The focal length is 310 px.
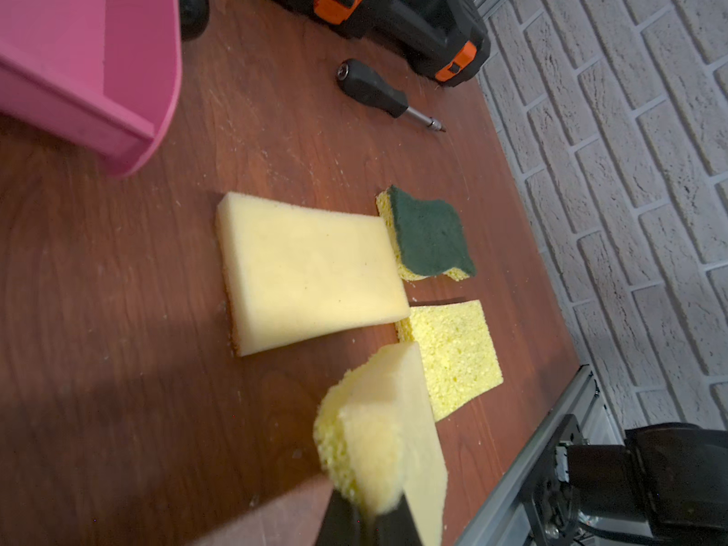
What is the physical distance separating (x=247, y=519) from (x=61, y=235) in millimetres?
128

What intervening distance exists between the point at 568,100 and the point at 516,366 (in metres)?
0.500

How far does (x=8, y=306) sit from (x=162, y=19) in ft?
0.339

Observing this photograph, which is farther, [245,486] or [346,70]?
[346,70]

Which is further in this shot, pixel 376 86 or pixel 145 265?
pixel 376 86

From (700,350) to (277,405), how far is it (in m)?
0.644

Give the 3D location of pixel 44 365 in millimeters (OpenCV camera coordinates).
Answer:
(-106, 29, 103)

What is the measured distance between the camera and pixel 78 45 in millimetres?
123

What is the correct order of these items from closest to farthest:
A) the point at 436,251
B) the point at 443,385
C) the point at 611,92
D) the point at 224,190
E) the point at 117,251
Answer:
the point at 117,251 → the point at 224,190 → the point at 443,385 → the point at 436,251 → the point at 611,92

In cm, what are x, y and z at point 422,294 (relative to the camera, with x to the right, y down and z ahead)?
(5.1, 1.8, 26.6)

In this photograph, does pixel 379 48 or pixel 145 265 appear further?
pixel 379 48

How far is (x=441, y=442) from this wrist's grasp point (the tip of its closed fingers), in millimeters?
155

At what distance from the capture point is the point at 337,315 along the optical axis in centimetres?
16.6

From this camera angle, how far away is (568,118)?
1.871ft

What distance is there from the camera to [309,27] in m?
0.274

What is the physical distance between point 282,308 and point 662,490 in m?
0.341

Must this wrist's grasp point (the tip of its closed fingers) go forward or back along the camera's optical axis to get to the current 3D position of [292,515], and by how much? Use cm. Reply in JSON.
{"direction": "forward", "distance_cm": 4.5}

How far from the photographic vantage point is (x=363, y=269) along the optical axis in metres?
0.191

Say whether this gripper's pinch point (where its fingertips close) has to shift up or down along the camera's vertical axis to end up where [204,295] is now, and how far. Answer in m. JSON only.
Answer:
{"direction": "up", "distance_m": 0.043}

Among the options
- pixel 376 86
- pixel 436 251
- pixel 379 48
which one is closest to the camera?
pixel 436 251

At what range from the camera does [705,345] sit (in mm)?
457

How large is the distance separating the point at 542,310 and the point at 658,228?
0.758ft

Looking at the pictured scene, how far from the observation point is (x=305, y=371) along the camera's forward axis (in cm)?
16.6

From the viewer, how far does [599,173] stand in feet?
1.772

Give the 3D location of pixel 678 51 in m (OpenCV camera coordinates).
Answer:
(0.481, -0.317, 0.470)

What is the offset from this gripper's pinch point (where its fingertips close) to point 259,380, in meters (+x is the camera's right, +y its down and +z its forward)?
(-0.052, -0.004, 0.054)

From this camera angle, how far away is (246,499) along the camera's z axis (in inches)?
5.06
